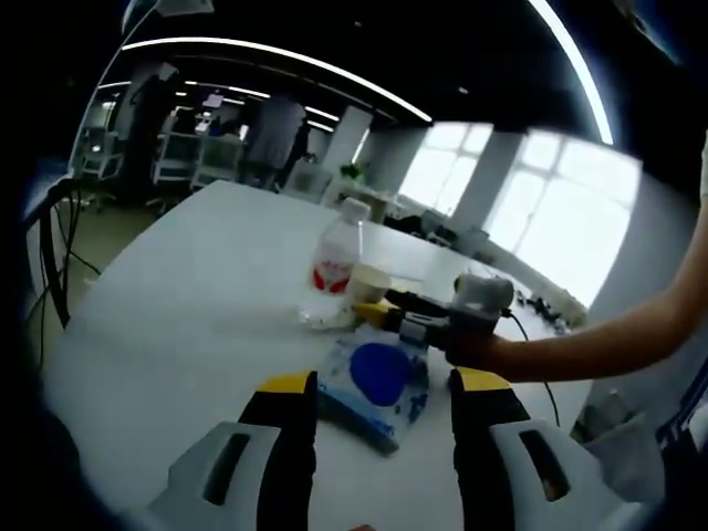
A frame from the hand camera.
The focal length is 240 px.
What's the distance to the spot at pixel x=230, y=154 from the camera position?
1672mm
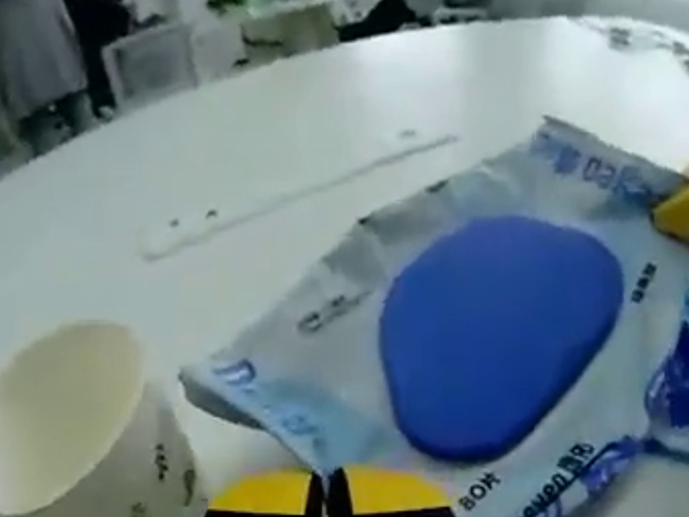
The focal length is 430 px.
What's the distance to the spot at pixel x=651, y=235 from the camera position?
149mm
